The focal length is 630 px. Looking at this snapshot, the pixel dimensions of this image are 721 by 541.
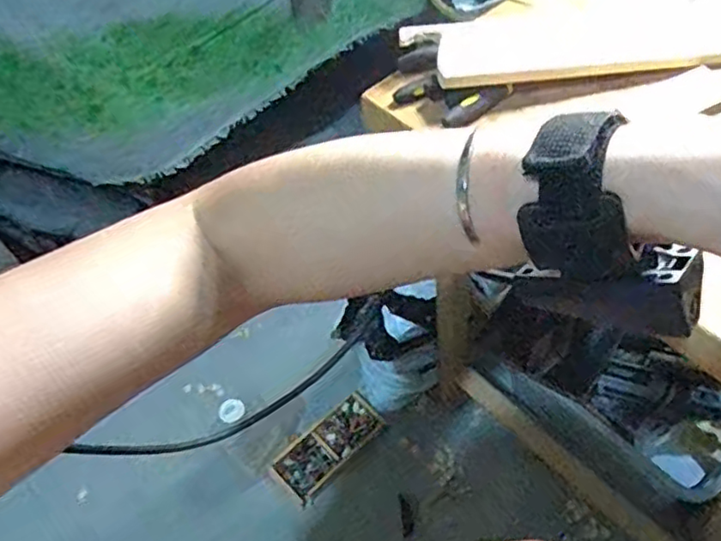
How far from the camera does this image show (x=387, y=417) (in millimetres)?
940

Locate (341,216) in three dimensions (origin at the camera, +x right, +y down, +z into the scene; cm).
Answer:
(-0.7, -2.1, 26.2)

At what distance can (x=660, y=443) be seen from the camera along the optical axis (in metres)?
0.750

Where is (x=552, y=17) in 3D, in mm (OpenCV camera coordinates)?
(151, -195, 491)

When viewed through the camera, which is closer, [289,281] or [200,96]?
[289,281]

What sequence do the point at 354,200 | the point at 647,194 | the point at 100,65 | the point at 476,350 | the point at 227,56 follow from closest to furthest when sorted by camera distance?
the point at 647,194, the point at 354,200, the point at 476,350, the point at 100,65, the point at 227,56

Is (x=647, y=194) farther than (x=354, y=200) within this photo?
No

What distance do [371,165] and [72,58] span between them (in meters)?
0.754

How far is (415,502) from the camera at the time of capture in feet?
2.988

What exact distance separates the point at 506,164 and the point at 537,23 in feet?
1.039

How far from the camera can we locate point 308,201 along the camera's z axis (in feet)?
0.859

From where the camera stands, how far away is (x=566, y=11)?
497 mm

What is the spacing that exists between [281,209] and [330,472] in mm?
728

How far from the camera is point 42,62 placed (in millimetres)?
873

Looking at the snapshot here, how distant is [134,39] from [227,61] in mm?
161

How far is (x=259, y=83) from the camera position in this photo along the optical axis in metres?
1.098

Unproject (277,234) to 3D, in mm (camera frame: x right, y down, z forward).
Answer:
(-33, -14, 266)

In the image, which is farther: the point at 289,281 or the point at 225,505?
the point at 225,505

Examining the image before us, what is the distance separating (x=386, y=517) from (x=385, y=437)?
115 millimetres

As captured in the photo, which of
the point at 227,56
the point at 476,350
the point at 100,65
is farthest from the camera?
the point at 227,56

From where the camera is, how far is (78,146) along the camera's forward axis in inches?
39.37

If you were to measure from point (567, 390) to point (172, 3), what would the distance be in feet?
2.359

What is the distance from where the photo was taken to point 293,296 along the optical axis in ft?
0.913
